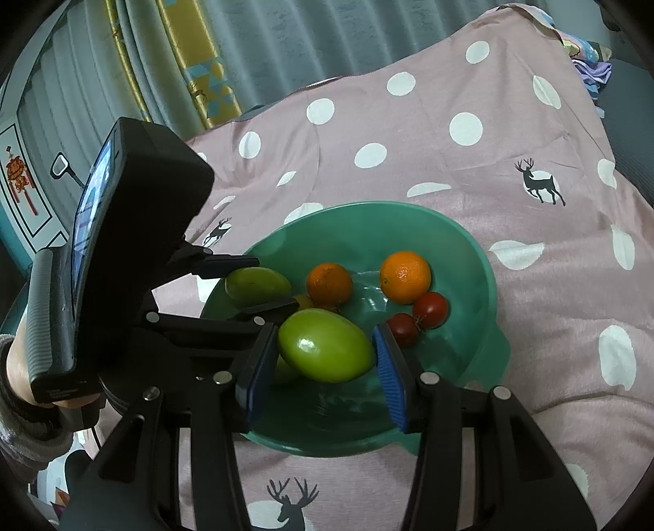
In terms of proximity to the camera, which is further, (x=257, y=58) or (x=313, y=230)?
(x=257, y=58)

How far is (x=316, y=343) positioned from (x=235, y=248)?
34.1 cm

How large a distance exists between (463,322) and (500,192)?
24.8cm

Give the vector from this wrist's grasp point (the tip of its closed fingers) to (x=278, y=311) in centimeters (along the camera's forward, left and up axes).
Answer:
(3.3, 3.4, 0.7)

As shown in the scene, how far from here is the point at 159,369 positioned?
78 mm

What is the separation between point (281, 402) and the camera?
161 mm

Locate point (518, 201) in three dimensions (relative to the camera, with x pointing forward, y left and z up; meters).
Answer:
(0.268, -0.266, 0.092)

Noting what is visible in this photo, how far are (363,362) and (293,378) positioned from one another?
10.1 centimetres

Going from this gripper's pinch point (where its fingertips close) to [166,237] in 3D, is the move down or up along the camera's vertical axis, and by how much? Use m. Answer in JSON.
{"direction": "up", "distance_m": 0.044}

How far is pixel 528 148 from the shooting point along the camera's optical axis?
0.286 metres

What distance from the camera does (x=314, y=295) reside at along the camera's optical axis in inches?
9.13

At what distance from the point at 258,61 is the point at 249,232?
0.829 meters

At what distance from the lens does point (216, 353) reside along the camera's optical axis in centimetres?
10.5

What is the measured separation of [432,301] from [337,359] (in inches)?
4.53

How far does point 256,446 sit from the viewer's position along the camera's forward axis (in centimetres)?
13.8

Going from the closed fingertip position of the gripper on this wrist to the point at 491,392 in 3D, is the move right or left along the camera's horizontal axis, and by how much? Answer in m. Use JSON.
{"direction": "right", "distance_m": 0.052}

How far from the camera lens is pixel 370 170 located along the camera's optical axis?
0.443 meters

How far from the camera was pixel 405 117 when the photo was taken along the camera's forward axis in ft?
1.408

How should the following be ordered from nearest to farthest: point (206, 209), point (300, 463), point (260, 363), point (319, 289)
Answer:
1. point (260, 363)
2. point (300, 463)
3. point (319, 289)
4. point (206, 209)

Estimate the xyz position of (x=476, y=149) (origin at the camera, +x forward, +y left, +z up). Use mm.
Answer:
(356, -265, 211)

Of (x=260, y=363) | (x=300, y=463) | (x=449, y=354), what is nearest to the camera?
(x=260, y=363)

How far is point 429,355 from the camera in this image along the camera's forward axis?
173 millimetres

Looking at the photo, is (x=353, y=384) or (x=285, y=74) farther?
(x=285, y=74)

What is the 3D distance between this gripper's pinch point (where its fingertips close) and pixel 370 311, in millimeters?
103

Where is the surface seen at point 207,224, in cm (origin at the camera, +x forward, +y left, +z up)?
(53.2, 28.4, 10.0)

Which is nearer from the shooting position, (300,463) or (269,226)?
(300,463)

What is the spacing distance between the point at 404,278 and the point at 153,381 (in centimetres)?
18.3
